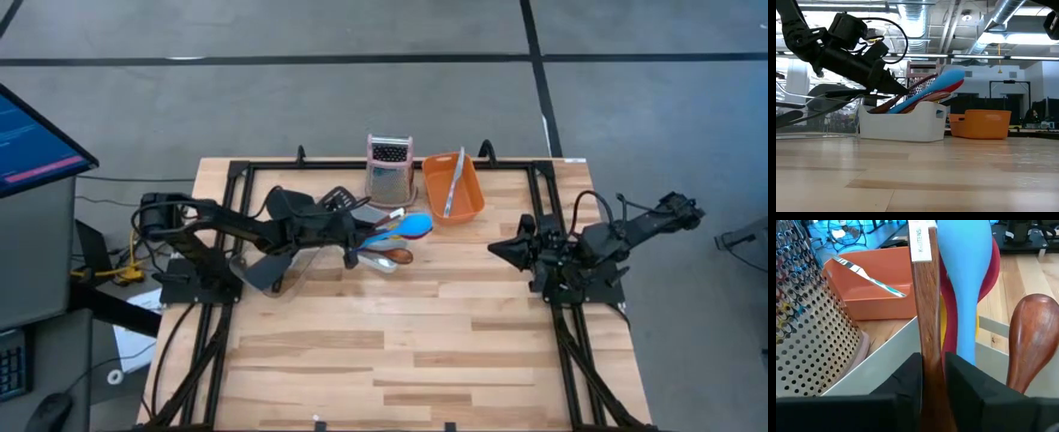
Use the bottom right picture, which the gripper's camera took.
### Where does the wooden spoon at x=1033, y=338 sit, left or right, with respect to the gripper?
right

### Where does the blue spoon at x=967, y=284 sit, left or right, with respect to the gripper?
right

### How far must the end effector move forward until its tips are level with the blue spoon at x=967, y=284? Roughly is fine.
3 centimeters

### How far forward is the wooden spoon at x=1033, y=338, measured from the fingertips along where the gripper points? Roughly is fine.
3 centimeters

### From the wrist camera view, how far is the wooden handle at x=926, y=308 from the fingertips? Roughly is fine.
3 centimeters

